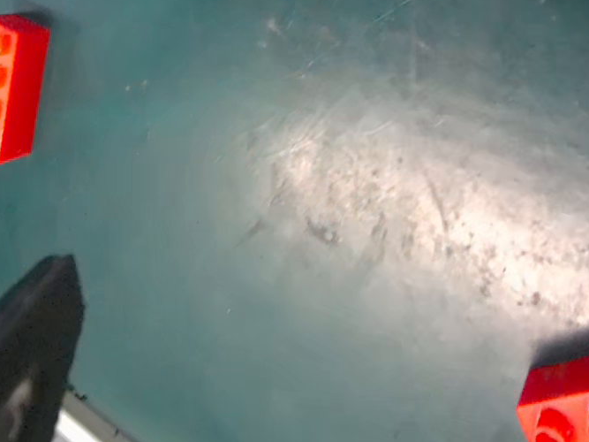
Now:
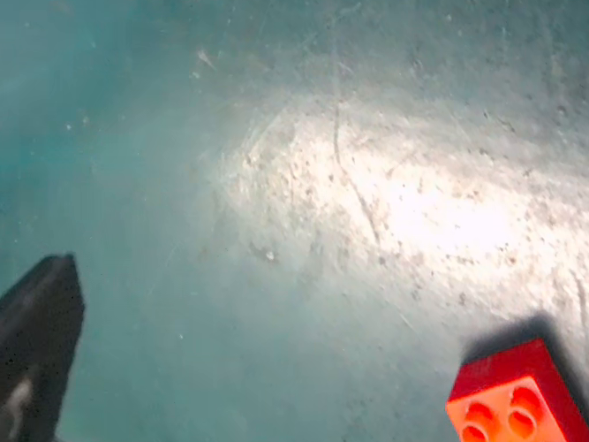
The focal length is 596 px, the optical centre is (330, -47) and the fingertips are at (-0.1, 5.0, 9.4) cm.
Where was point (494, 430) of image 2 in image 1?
[571, 440]
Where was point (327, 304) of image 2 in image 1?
[386, 292]
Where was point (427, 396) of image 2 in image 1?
[490, 398]
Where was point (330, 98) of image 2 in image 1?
[406, 77]
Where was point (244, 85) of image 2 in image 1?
[313, 57]
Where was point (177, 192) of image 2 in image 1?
[234, 162]
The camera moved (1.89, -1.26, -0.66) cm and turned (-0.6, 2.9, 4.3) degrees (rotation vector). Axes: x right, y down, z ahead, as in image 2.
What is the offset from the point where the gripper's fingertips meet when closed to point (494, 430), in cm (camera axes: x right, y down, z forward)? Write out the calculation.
In image 1: (571, 440)
Lens distortion: small
Corrected for the turn = (571, 440) rotated by (0.6, -2.9, -4.3) degrees = (569, 402)
Shift in x = 569 - 494 = 75 px
Pixels from centre = 569 - 330 = 239 px
Depth = (focal length × move right - pixels from centre × move ahead) / shift = (596 × 1.89 - 239 × (-0.66)) / 75 = (1126.44 - (-157.74)) / 75 = 1284.18 / 75 = 17.1 cm
Right of the camera ≈ 4.8 cm
Down from the camera ≈ 12.8 cm
Offset = (right, down, depth) - fingertips = (4.8, 12.8, 17.1) - (-0.1, 5.0, 9.4) = (4.9, 7.8, 7.7) cm
Is that point where the fingertips would close? no
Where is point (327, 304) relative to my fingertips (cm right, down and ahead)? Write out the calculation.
In image 1: (386, 292)
Lens distortion: small
Corrected for the turn = (386, 292) rotated by (0.6, -2.9, -4.3) degrees = (380, 278)
Shift in x = 380 - 327 = 53 px
Pixels from centre = 380 - 330 = 50 px
Depth = (focal length × move right - pixels from centre × move ahead) / shift = (596 × 1.89 - 50 × (-0.66)) / 53 = (1126.44 - (-33)) / 53 = 1159.44 / 53 = 21.9 cm
Right of the camera ≈ -0.1 cm
Down from the camera ≈ 12.1 cm
Offset = (right, down, depth) - fingertips = (-0.1, 12.1, 21.9) - (-0.1, 5.0, 9.4) = (0.0, 7.1, 12.5) cm
Is that point where the fingertips would close? no
